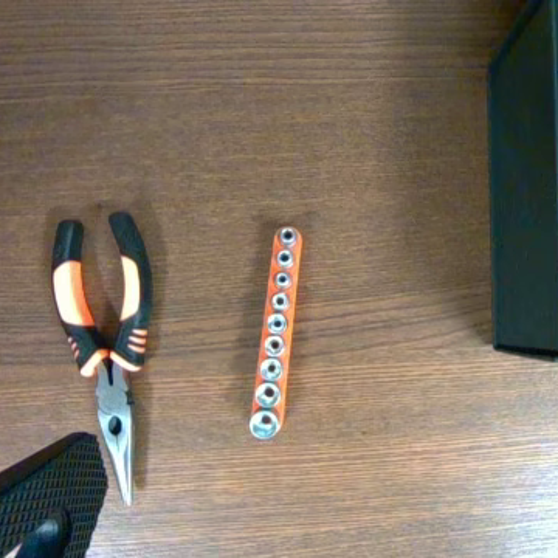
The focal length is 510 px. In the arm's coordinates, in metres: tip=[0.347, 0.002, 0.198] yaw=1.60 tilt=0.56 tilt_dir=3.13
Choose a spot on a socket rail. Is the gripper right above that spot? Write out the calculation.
Socket rail: pixel (272, 335)
Where the gripper would land: (333, 372)
Offset right in the picture ≈ -0.035 m
Offset up in the picture ≈ 0.021 m
Picture right, in the arm's axes = (cos(yaw), sin(yaw)) = (cos(1.60), sin(1.60)) = (-0.029, 1.000)
Picture up, in the arm's axes = (-sin(yaw), cos(yaw)) = (-1.000, -0.029)
Move = offset right × picture right + offset up × picture up = -0.035 × (-0.029, 1.000) + 0.021 × (-1.000, -0.029) = (-0.020, -0.036) m
Target = tip + move = (0.347, 0.002) + (-0.020, -0.036) = (0.327, -0.034) m
Length of the move = √((-0.020)² + (-0.036)²) = 0.041 m
Lined up (within 0.02 m)? 0.041 ≥ 0.02, so no
